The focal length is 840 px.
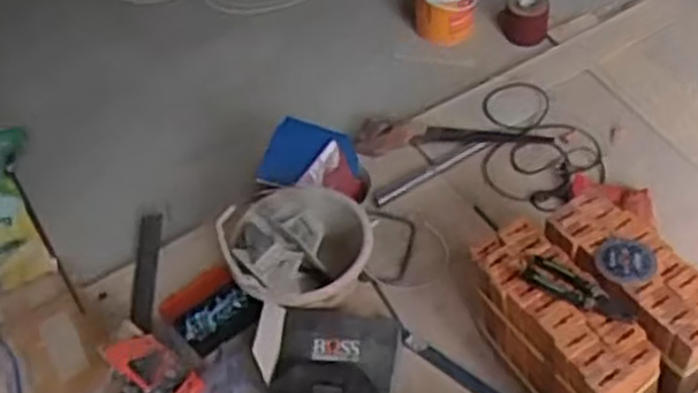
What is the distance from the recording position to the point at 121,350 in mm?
1403

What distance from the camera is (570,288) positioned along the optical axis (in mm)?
1318

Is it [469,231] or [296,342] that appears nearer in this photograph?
[296,342]

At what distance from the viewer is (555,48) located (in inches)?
79.19

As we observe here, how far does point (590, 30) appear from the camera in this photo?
2.066m

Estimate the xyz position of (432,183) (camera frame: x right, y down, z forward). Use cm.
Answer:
(18.0, -2.7, 177.8)

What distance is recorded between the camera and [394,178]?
1845 millimetres

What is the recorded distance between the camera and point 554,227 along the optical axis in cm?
140.6

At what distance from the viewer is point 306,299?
1.482 metres

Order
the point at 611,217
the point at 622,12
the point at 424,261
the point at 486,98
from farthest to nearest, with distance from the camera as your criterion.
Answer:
the point at 622,12 > the point at 486,98 > the point at 424,261 > the point at 611,217

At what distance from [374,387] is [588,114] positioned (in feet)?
2.813

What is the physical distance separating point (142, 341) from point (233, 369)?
0.154 metres

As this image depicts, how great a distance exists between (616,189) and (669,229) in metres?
0.138

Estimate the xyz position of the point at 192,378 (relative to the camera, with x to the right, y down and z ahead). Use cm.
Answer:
(-25.5, 30.1, 143.9)

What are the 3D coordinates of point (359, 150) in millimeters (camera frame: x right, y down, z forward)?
(26, -101, 1834)

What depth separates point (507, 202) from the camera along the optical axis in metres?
1.756

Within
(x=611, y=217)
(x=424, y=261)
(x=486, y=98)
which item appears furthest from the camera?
(x=486, y=98)

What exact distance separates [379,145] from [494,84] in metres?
0.333

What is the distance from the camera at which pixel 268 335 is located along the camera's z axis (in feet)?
4.845

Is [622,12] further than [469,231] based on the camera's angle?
Yes

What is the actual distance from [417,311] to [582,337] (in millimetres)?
397

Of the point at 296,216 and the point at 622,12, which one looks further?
the point at 622,12

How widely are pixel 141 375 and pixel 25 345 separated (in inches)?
12.34
